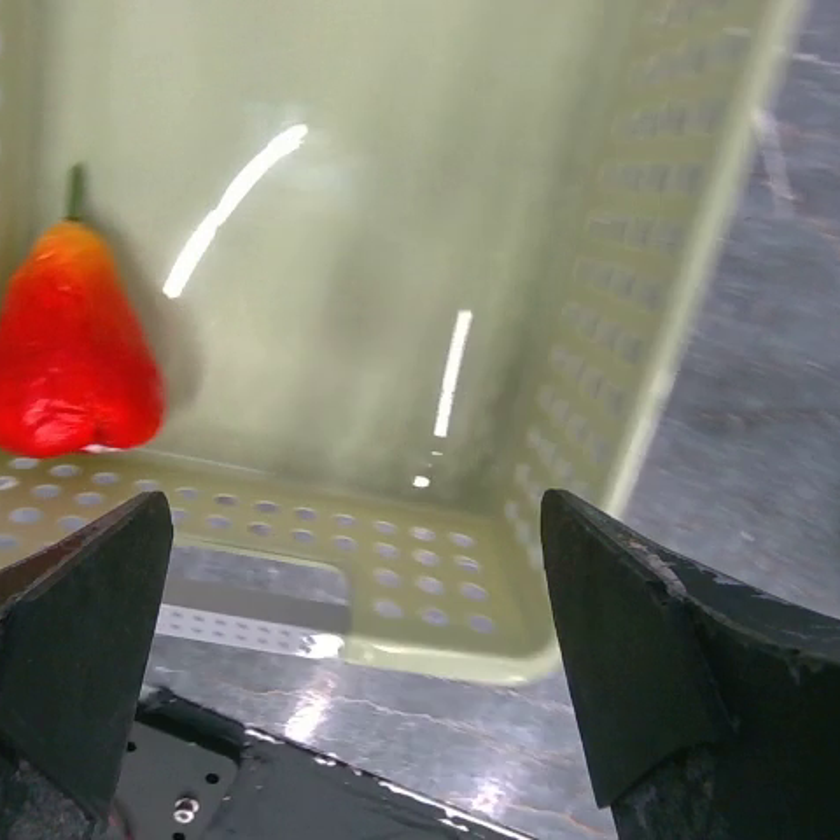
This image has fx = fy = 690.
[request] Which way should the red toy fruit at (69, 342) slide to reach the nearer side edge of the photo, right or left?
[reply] Left
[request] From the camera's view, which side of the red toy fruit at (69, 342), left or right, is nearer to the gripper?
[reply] Right
